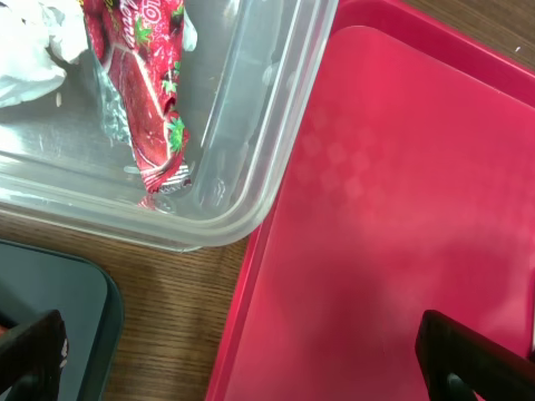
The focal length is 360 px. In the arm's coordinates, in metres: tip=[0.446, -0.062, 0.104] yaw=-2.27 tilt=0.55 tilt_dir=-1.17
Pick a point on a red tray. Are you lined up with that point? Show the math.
Red tray: at (440, 194)
Where the gripper would land: (188, 266)
Gap right in the image ≈ 0.172 m
Gap up in the image ≈ 0.044 m
Image right, in the arm's axes = (cos(yaw), sin(yaw)) = (cos(-2.27), sin(-2.27)) = (-0.644, -0.765)
Image up, in the arm's axes = (-sin(yaw), cos(yaw)) = (0.765, -0.644)
Move = gap right × image right + gap up × image up = 0.172 × (-0.644, -0.765) + 0.044 × (0.765, -0.644) = (-0.077, -0.160) m
New position = tip + move = (0.446, -0.062) + (-0.077, -0.160) = (0.369, -0.222) m
Distance to move = √((-0.077)² + (-0.160)²) = 0.178 m
Lined up (within 0.02 m)? 0.178 ≥ 0.02, so no
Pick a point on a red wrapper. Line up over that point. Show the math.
Red wrapper: at (144, 22)
Where the gripper would land: (188, 266)
Gap right in the image ≈ -0.026 m
Gap up in the image ≈ 0.121 m
Image right, in the arm's axes = (cos(yaw), sin(yaw)) = (cos(-2.27), sin(-2.27)) = (-0.644, -0.765)
Image up, in the arm's axes = (-sin(yaw), cos(yaw)) = (0.765, -0.644)
Move = gap right × image right + gap up × image up = -0.026 × (-0.644, -0.765) + 0.121 × (0.765, -0.644) = (0.109, -0.058) m
New position = tip + move = (0.446, -0.062) + (0.109, -0.058) = (0.555, -0.120) m
Distance to move = √(0.109² + (-0.058)²) = 0.123 m
Lined up before the move (within 0.02 m)? 0.123 ≥ 0.02, so no
